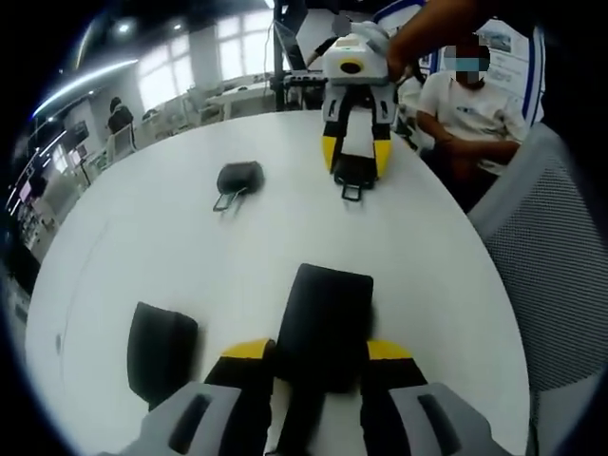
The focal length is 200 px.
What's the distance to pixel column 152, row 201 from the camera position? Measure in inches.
Roughly 9.7 in from the viewpoint.
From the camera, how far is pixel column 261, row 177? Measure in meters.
Pixel column 261, row 177 sits about 0.254 m away.
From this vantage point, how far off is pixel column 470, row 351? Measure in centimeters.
Roughly 10.7 cm.
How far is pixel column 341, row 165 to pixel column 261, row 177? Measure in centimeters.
Estimated: 10.7 cm.
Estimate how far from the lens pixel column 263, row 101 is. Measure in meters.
It's about 2.150 m away.
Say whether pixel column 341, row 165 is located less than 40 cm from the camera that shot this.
Yes
